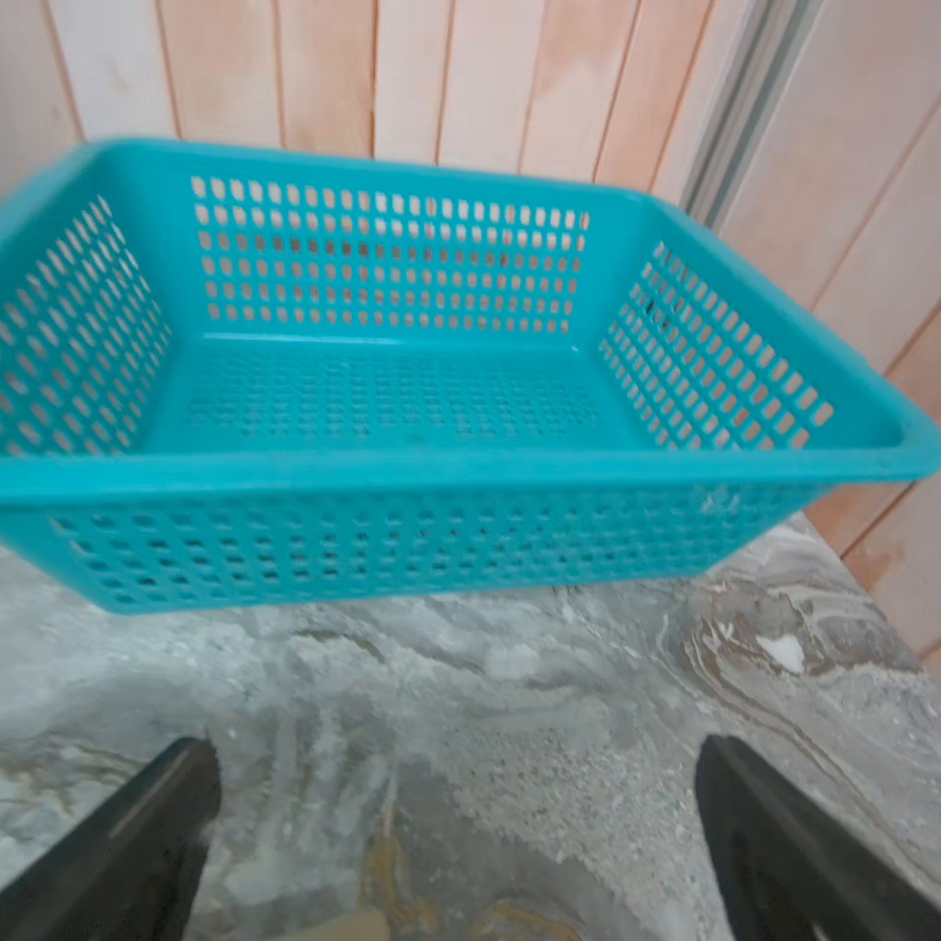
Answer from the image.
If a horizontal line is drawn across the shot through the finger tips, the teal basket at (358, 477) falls above it.
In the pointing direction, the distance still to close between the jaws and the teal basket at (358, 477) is 66 mm.
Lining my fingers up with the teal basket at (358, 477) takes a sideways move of 32 mm left.
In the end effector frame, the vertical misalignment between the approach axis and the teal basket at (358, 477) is 21 mm up.
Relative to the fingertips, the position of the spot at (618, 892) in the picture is lower.
